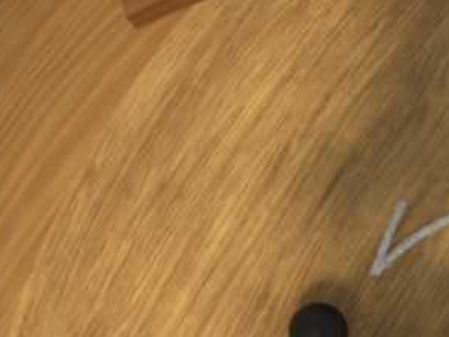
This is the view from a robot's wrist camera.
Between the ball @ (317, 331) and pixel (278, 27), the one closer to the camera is the ball @ (317, 331).
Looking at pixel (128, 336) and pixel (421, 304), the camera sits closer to pixel (421, 304).
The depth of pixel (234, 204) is 11 inches.
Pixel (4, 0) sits 15 inches from the camera.
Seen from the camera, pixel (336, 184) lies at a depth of 11 inches.
